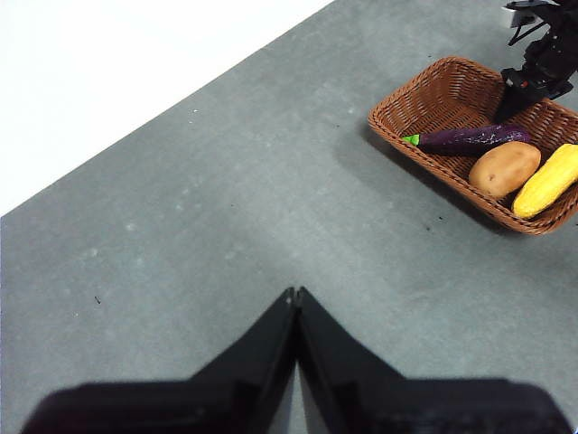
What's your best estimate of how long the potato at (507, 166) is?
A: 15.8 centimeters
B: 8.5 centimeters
B: 8.5 centimeters
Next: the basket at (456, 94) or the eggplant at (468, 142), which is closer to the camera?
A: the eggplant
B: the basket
A: the eggplant
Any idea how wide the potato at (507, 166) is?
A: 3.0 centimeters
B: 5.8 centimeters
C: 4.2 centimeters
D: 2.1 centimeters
B: 5.8 centimeters
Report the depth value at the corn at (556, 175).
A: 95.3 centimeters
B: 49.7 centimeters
B: 49.7 centimeters
